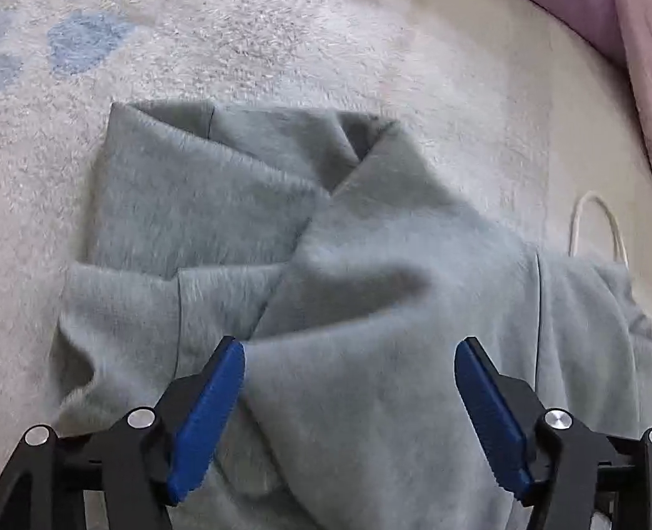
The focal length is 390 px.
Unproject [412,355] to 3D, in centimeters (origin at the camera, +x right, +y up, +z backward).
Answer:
(3.4, -3.7, -14.9)

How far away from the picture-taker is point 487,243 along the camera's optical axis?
0.577ft

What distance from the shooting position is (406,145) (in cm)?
18.8

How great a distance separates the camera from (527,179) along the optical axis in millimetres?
248

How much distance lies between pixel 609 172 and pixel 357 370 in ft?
1.051

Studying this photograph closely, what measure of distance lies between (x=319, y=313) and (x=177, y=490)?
0.105 m

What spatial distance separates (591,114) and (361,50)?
0.248 m

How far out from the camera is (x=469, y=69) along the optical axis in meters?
0.249

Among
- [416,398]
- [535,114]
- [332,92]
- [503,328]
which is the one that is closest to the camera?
[416,398]

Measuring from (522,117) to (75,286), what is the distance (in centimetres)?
31.7

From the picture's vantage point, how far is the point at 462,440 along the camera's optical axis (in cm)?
14.9

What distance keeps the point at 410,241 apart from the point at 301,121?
0.308 ft

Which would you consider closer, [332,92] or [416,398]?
[416,398]

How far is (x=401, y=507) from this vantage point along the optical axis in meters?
0.143

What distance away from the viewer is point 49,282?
0.515 ft

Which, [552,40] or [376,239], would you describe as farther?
[552,40]

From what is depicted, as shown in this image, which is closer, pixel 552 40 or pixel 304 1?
pixel 304 1

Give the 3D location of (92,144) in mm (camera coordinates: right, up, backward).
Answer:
(-127, 62, -171)

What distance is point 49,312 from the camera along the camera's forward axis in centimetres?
15.5

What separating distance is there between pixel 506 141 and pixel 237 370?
24.2 centimetres

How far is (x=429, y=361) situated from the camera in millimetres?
149

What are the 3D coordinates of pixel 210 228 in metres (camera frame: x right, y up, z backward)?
(-0.057, 0.018, -0.183)

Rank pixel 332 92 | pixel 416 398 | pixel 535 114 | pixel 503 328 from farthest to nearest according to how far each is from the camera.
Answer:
pixel 535 114 > pixel 332 92 > pixel 503 328 > pixel 416 398
